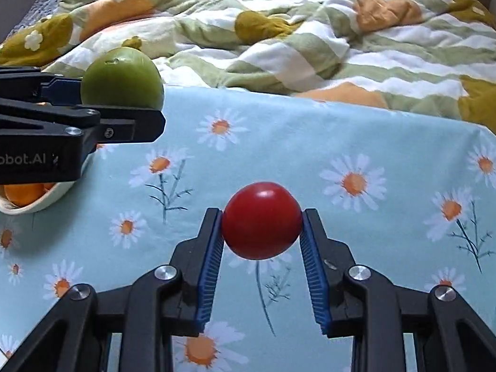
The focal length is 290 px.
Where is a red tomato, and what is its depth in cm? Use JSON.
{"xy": [262, 220], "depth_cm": 10.8}
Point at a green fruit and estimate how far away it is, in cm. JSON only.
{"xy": [123, 77], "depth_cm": 14.2}
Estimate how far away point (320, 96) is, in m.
0.527
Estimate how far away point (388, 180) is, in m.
0.247
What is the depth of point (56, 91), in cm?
15.0
